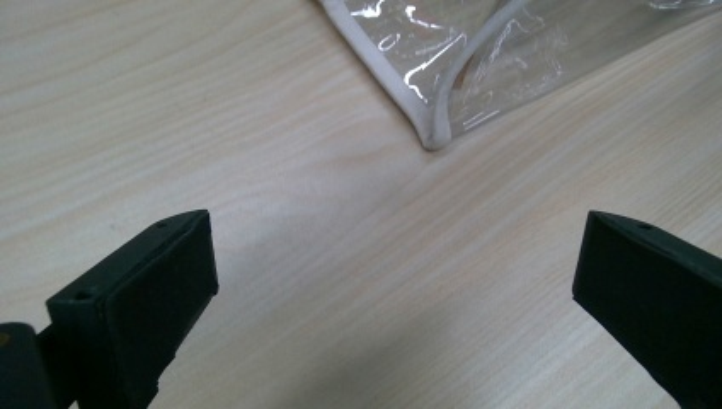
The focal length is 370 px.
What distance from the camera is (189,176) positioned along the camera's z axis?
16.3 cm

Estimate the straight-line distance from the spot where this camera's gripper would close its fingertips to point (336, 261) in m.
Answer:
0.045

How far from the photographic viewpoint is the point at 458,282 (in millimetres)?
150

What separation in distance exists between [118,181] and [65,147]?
0.032 m

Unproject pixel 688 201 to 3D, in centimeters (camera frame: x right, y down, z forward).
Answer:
(15.2, -0.1, 17.0)

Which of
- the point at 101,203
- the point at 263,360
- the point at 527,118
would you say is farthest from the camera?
the point at 527,118

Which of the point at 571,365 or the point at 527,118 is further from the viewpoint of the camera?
the point at 527,118

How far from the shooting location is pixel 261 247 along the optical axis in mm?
151

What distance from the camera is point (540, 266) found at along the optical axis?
0.506 feet

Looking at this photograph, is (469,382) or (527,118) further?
(527,118)

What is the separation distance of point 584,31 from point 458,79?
89 mm

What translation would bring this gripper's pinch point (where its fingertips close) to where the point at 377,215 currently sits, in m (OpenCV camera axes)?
(-0.003, -0.003, 0.046)

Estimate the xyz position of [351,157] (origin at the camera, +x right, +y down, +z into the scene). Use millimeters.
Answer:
(-4, -22, 171)

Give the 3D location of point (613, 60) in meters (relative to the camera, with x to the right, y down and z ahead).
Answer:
(0.141, -0.081, 0.205)

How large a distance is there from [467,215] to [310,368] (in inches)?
3.52

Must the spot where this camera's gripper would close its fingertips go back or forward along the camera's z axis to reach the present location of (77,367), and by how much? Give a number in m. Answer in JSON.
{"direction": "back", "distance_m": 0.057}

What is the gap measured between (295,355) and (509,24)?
0.681 ft

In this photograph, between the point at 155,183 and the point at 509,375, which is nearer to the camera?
the point at 509,375

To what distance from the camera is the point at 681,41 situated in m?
0.214

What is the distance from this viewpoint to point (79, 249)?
0.147 meters

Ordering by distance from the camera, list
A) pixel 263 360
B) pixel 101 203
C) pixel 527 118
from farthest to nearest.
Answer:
pixel 527 118
pixel 101 203
pixel 263 360

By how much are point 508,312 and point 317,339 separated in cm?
7.5

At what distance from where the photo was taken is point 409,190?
0.543 ft

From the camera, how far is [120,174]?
16.2cm

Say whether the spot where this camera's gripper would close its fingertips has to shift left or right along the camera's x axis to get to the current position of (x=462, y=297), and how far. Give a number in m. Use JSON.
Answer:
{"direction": "right", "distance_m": 0.031}

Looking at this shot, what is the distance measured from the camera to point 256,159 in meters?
0.168

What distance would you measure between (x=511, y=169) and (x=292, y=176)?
10.2cm
